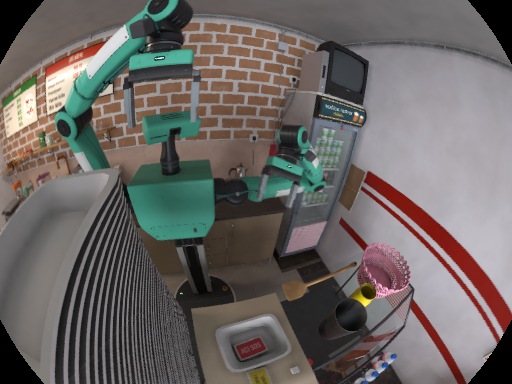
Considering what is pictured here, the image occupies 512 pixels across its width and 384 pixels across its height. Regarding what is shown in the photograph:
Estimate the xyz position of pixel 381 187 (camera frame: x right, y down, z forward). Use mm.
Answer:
(1103, -40, 1236)

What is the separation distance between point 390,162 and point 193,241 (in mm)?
1606

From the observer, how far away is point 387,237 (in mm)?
1175

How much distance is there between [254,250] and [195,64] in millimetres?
1950

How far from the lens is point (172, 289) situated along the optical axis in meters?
1.534

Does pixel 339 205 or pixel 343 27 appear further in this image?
pixel 339 205

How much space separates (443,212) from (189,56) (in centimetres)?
152.8

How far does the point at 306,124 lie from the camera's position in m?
1.299

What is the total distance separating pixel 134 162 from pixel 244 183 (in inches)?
56.24

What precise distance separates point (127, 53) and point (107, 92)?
5.017ft

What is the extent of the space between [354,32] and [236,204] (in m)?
1.746

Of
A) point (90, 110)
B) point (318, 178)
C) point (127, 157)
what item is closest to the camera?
point (90, 110)

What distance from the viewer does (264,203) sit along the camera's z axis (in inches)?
64.88

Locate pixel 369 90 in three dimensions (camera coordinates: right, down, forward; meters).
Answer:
(1.053, -0.942, 1.158)

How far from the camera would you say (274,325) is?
12.58 inches

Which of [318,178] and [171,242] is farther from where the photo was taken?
[171,242]

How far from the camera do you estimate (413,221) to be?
93.0cm

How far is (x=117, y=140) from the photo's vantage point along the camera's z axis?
1249 mm

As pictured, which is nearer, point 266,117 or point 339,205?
point 266,117

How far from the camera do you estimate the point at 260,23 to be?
1.061 m

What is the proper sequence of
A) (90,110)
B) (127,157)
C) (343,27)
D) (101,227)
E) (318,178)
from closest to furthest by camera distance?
1. (101,227)
2. (90,110)
3. (318,178)
4. (343,27)
5. (127,157)

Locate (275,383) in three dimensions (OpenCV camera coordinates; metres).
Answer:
(0.042, 0.415, 0.203)

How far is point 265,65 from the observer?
1339 millimetres
